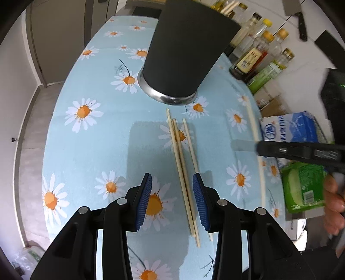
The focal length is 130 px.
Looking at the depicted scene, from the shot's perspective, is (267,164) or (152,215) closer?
(152,215)

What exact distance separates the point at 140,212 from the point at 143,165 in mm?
93

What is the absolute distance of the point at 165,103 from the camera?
0.702 ft

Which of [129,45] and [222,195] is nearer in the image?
[222,195]

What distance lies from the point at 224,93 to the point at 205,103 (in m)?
0.08

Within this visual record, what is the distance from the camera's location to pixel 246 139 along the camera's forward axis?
0.25 m

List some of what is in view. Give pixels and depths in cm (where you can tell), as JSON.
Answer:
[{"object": "cleaver", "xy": [295, 13]}, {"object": "black utensil cup", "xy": [185, 53], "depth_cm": 13.8}, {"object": "daisy tablecloth", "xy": [97, 138], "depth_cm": 15.6}]

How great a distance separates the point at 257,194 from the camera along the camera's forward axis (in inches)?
8.25

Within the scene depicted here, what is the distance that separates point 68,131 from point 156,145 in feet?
0.43

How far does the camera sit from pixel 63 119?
0.14m

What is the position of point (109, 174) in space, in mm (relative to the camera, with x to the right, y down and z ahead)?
(-77, 37, 146)

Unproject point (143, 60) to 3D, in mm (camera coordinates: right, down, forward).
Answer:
(-67, -185, 245)

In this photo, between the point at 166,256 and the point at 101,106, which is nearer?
the point at 166,256

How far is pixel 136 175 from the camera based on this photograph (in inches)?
6.18

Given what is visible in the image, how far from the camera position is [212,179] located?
19.0 cm

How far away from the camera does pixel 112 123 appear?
0.560ft

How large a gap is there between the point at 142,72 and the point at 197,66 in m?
0.11

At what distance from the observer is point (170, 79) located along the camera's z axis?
18.1 centimetres
